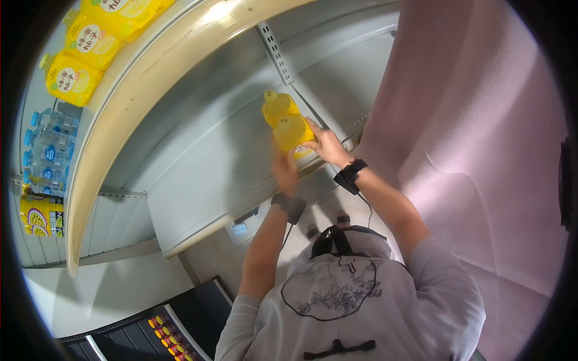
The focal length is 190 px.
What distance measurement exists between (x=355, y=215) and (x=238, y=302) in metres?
1.13

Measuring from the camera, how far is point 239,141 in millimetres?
617

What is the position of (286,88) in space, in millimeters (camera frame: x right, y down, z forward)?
(-20, -363, 640)

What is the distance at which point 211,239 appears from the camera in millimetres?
1547

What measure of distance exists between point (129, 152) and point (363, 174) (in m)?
0.76

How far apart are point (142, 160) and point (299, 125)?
625 mm

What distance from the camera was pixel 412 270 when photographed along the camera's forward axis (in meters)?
0.21

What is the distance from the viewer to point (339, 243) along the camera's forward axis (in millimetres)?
431

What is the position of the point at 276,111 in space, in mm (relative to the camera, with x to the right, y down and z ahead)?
(-41, -188, 456)

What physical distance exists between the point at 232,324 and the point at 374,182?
364 millimetres

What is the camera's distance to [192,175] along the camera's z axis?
2.191ft

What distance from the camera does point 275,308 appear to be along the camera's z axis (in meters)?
0.22

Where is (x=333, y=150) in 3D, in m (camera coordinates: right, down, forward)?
(0.092, -0.075, 0.407)

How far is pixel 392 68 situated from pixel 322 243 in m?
0.41

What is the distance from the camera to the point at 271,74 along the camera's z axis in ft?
1.88

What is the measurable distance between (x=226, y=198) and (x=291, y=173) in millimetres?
298

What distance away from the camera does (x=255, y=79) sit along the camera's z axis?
1.839 ft

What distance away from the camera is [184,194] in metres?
0.68
